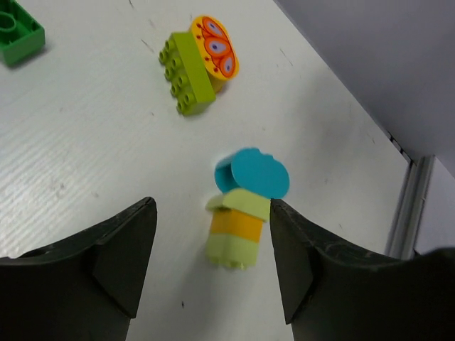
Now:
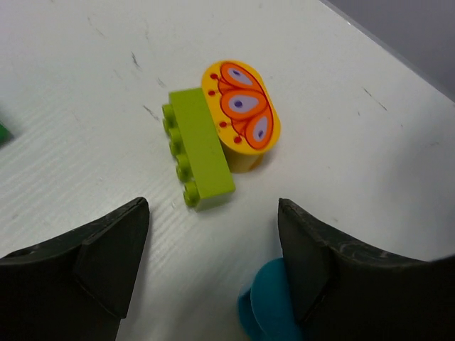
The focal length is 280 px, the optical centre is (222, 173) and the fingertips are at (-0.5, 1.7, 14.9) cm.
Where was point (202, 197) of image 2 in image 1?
[198, 101]
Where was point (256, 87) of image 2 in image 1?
[224, 37]
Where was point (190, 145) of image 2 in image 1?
[189, 69]
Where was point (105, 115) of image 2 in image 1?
[114, 42]
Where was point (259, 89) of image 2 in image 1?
[226, 39]
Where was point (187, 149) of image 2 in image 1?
[187, 71]
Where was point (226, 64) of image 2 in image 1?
[206, 18]
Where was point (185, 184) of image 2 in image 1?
[177, 98]
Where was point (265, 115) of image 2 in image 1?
[230, 56]
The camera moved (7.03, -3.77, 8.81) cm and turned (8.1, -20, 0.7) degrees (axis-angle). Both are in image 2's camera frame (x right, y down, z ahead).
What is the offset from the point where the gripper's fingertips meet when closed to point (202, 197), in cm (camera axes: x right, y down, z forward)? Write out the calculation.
Match in image 1: (198, 101)
Lens distortion: small
Without the rotation = (198, 101) rotated by (-8.1, 20, -0.7) degrees = (296, 140)
Parallax in x = 296 - 202 = 94 px
Pixels from centre = 296 - 222 = 74 px
Depth = (focal length × move right - pixels from centre × move ahead) / parallax = (280 × 7.03 - 74 × 8.81) / 94 = (1968.4 - 651.94) / 94 = 1316.46 / 94 = 14.0 cm
Right of the camera = (x - centre x) × depth / focal length = (202 - 222) × 14.0 / 280 = -1.0 cm
Down from the camera = (y - centre y) × depth / focal length = (197 - 173) × 14.0 / 280 = 1.2 cm
Offset = (right, down, depth) - fingertips = (-1.0, 1.2, 14.0) - (-0.5, 1.7, 14.9) = (-0.5, -0.5, -0.9) cm
Between the fingers? maybe
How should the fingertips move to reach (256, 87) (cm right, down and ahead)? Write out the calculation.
Match in image 1: (224, 37)
Lens distortion: small
Without the rotation = (224, 37) rotated by (-8.1, 20, -0.7) degrees = (322, 76)
Parallax in x = 322 - 256 = 66 px
Pixels from centre = 322 - 222 = 100 px
Depth = (focal length × move right - pixels from centre × move ahead) / parallax = (280 × 7.03 - 100 × 8.81) / 66 = (1968.4 - 881) / 66 = 1087.4 / 66 = 16.5 cm
Right of the camera = (x - centre x) × depth / focal length = (256 - 222) × 16.5 / 280 = 2.0 cm
Down from the camera = (y - centre y) × depth / focal length = (87 - 173) × 16.5 / 280 = -5.1 cm
Offset = (right, down, depth) - fingertips = (2.0, -5.1, 16.5) - (-0.5, 1.7, 14.9) = (2.5, -6.8, 1.6) cm
Between the fingers? no
